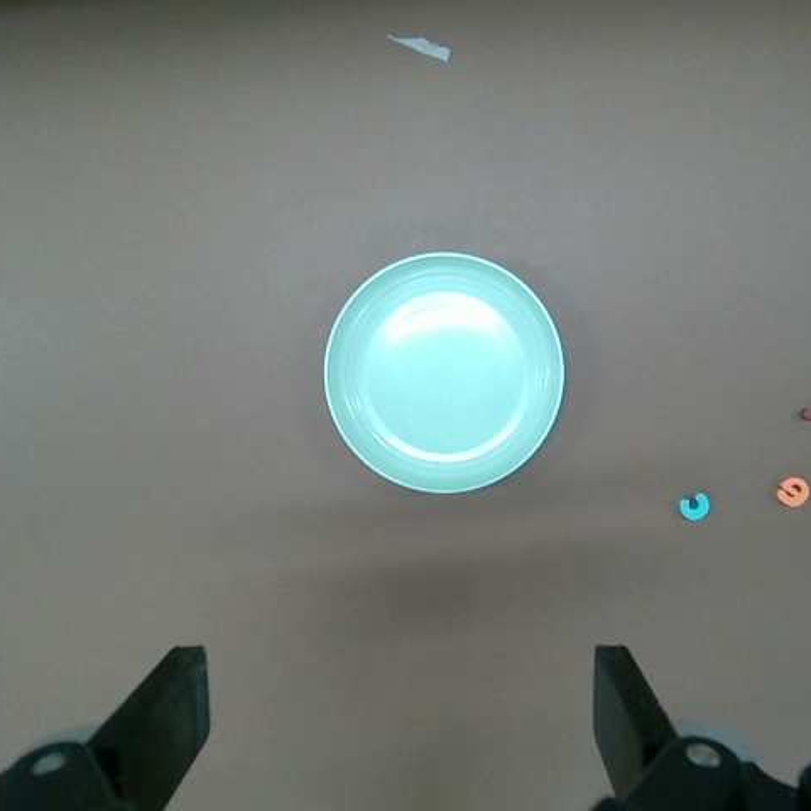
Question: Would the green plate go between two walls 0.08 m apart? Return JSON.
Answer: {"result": false}

